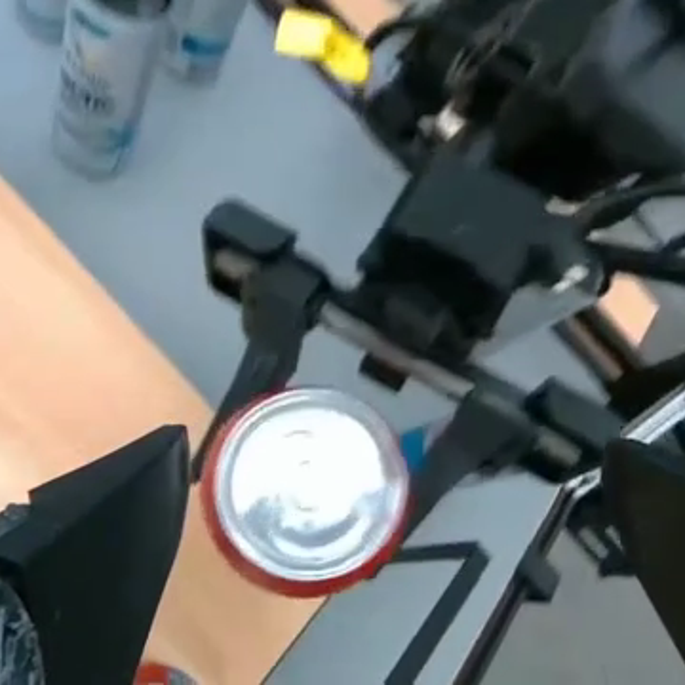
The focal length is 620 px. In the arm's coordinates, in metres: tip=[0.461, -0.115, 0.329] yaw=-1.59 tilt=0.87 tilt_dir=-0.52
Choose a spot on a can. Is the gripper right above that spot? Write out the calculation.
Can: at (303, 484)
Where the gripper would land: (234, 509)
Error right in the image ≈ 0.018 m
Error up in the image ≈ 0.007 m
Image right, in the arm's axes = (cos(yaw), sin(yaw)) = (cos(-1.59), sin(-1.59)) = (-0.019, -1.000)
Image up, in the arm's axes = (-sin(yaw), cos(yaw)) = (1.000, -0.019)
Move = error right · image right + error up · image up = 0.018 · (-0.019, -1.000) + 0.007 · (1.000, -0.019) = (0.007, -0.018) m
New position = tip + move = (0.461, -0.115) + (0.007, -0.018) = (0.468, -0.133) m
Distance to move = √(0.007² + (-0.018)²) = 0.019 m
Lined up (within 0.02 m)? 0.019 < 0.02, so yes
